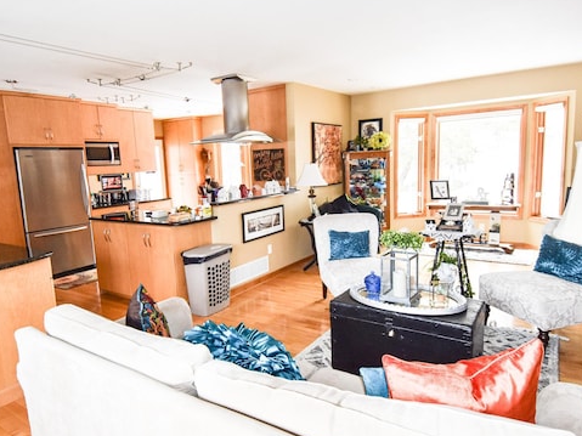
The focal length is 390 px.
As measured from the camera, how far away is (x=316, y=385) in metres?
1.18

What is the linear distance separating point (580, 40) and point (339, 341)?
3897 mm

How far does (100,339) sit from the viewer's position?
5.01ft

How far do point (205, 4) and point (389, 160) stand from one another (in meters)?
4.31

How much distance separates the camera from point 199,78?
4.73 metres

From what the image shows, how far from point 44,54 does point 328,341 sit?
355 cm

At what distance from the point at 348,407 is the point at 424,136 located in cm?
636

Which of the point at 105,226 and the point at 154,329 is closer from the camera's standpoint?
the point at 154,329

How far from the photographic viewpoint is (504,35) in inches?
147

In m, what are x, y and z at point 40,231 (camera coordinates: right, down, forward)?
(-3.39, 0.18, 5.07)

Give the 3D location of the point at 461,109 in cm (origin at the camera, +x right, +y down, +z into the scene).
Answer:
(272, -174, 650)

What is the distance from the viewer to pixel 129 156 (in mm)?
6465

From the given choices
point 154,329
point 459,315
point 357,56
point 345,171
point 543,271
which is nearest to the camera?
point 154,329

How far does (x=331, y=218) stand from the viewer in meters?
4.06

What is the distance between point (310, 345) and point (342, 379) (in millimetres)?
1409

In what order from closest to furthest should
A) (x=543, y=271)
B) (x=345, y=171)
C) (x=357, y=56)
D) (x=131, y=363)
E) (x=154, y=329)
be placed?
1. (x=131, y=363)
2. (x=154, y=329)
3. (x=543, y=271)
4. (x=357, y=56)
5. (x=345, y=171)

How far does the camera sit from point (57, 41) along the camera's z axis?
10.2ft

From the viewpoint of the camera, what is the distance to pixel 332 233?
3.96 metres

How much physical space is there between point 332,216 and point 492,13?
7.03ft

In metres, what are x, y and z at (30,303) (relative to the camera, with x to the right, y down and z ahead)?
(-1.80, 0.59, 2.59)

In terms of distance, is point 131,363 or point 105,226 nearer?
point 131,363

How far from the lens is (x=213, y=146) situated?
8.45 m

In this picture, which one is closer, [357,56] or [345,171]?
[357,56]
